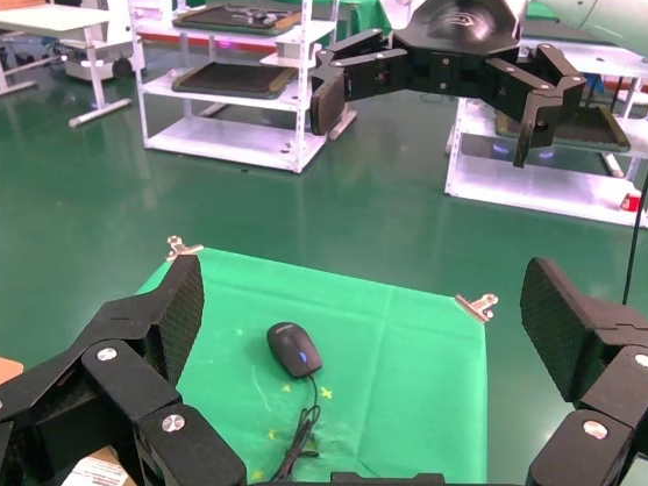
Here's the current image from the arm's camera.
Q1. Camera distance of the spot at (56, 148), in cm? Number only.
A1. 295.4

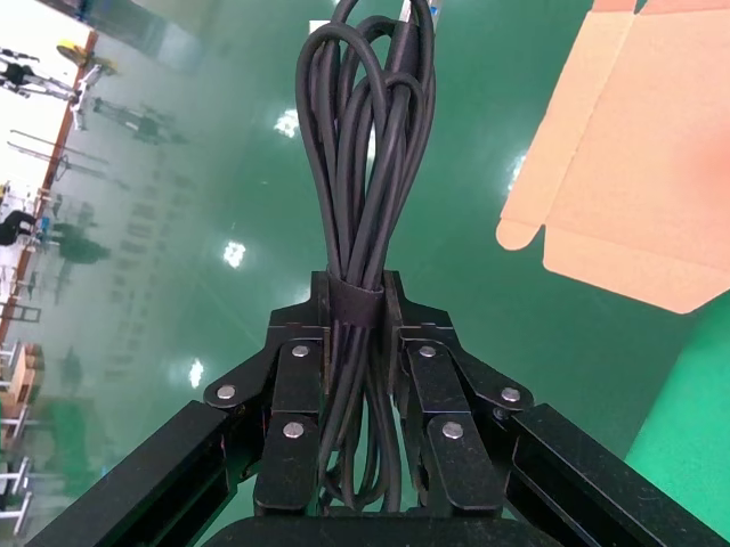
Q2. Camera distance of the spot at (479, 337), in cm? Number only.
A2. 62.2

